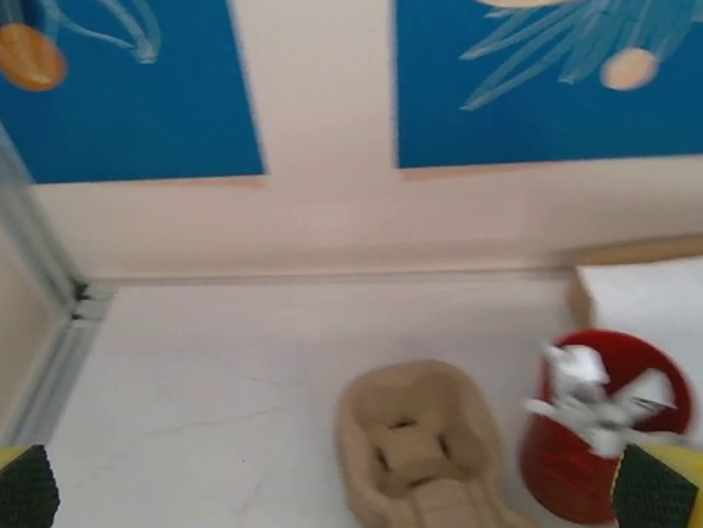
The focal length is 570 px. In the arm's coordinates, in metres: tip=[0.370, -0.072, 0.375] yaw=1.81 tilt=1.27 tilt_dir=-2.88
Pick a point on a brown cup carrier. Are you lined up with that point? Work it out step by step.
Brown cup carrier: at (417, 436)
Spot straight below the gripper: below the image
Gap right in the image ≈ 0.041 m
Gap up in the image ≈ 0.174 m
Image right, in the arm's axes = (cos(yaw), sin(yaw)) = (cos(1.81), sin(1.81)) = (-0.237, 0.972)
Image up, in the arm's axes = (-sin(yaw), cos(yaw)) = (-0.972, -0.237)
Move = gap right * image right + gap up * image up = 0.041 * (-0.237, 0.972) + 0.174 * (-0.972, -0.237) = (-0.179, -0.001) m
New position = tip + move = (0.370, -0.072) + (-0.179, -0.001) = (0.191, -0.073) m
Length of the move = sqrt((-0.179)^2 + (-0.001)^2) = 0.179 m
Lined up (within 0.02 m)? 0.179 >= 0.02, so no
